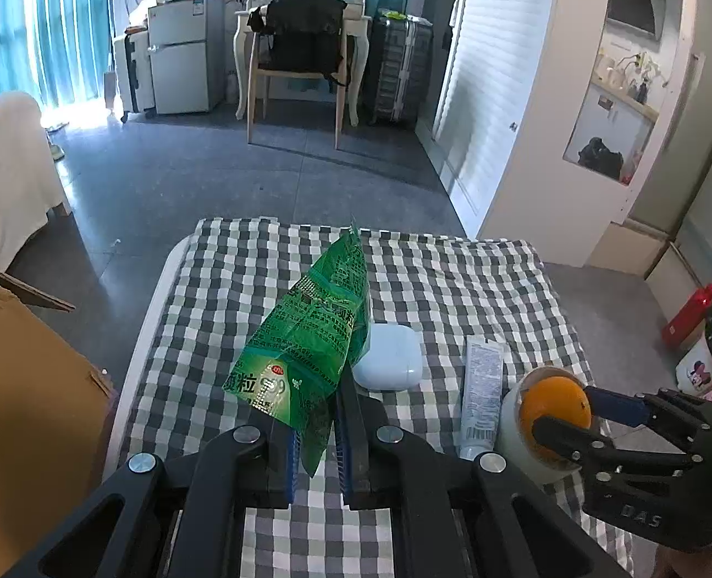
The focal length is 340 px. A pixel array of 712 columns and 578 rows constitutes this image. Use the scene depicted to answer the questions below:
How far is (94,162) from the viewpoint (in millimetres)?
1354

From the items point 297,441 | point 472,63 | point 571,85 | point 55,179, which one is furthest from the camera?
point 472,63

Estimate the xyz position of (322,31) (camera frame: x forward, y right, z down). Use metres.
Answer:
(1.095, -0.101, -1.061)

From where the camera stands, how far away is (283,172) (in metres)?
1.389

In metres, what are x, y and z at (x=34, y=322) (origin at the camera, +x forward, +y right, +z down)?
(0.117, -0.167, 0.019)

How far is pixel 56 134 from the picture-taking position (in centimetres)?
164.0

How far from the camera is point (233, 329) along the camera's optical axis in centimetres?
23.0

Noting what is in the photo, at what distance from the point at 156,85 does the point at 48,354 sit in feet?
7.492

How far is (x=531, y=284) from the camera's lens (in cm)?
30.9

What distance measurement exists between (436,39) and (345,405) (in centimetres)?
218.5

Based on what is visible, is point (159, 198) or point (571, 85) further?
point (159, 198)

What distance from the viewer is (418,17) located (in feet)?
4.761

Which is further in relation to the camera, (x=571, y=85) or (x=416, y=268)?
(x=571, y=85)

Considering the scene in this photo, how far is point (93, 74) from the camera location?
1.738m

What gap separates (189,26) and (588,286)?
98.05 inches

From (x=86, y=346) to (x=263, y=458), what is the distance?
3.143ft

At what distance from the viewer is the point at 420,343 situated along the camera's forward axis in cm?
25.2

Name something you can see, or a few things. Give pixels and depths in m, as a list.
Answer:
- checked tablecloth [465,282]: 0.306 m
- orange [553,398]: 0.185 m
- green printed sachet [310,343]: 0.091 m
